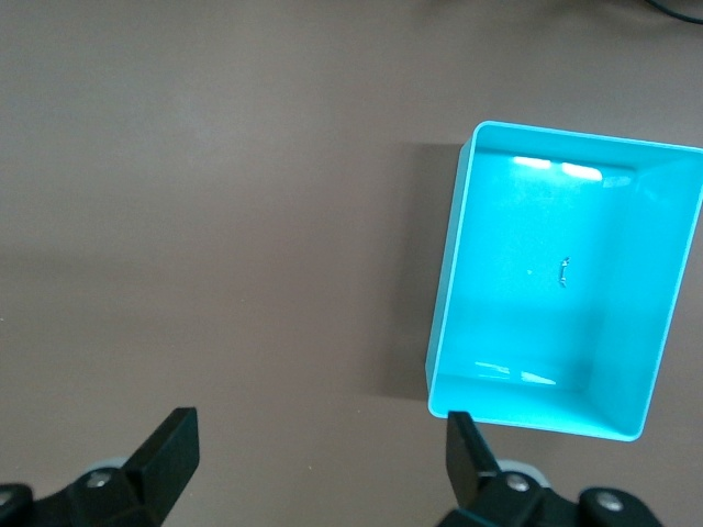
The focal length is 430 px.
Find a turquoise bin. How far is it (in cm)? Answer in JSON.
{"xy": [569, 233], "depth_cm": 53.8}
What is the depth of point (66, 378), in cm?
58.7
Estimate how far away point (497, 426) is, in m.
0.582
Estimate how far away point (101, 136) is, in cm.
53.5
